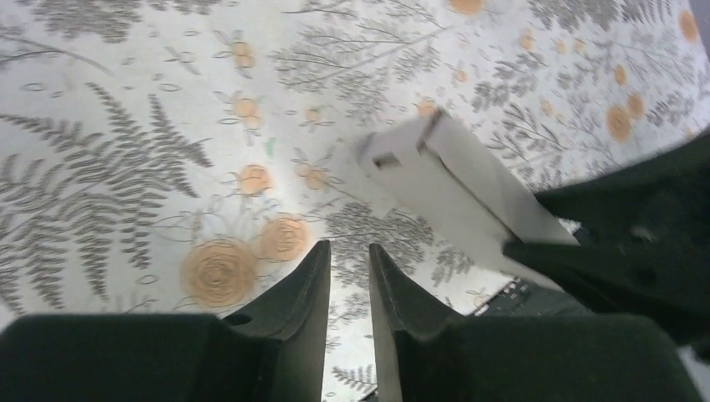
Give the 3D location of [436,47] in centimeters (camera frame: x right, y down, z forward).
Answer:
(6.3, -12.4, 28.2)

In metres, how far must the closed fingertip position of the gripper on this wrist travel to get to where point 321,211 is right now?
0.085

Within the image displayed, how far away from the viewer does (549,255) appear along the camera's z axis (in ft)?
0.560

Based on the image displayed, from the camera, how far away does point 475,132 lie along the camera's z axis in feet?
0.953

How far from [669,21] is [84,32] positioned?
593mm

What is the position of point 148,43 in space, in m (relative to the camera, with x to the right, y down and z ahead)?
(-0.116, -0.090, 0.199)

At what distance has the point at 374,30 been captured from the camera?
0.260 metres

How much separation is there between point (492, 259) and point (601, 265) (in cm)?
9.7

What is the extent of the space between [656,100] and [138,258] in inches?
20.85

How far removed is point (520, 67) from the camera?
320 mm

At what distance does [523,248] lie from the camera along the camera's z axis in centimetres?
18.6

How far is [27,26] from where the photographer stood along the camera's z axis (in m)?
0.177

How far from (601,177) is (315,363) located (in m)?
0.153

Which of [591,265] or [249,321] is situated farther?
[591,265]

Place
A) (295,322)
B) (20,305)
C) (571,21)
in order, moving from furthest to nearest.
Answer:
1. (571,21)
2. (20,305)
3. (295,322)

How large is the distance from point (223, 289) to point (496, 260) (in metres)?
0.171

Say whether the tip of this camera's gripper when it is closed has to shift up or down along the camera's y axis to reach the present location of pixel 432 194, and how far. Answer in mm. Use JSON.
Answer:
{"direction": "up", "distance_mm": 25}

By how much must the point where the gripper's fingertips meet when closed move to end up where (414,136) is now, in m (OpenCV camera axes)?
(0.031, -0.053, 0.028)

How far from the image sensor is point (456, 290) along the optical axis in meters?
0.268

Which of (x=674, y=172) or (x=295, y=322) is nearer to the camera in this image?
(x=295, y=322)

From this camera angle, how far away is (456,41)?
0.957ft

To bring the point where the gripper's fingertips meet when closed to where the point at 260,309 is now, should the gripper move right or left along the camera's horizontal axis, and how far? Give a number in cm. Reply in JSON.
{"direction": "left", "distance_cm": 1.9}

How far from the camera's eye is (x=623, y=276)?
0.436ft

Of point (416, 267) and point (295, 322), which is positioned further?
point (416, 267)

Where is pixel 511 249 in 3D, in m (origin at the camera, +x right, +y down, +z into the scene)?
(0.084, 0.025, 0.195)

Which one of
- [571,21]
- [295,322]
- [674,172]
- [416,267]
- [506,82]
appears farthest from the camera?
[571,21]

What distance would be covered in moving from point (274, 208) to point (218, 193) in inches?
1.29
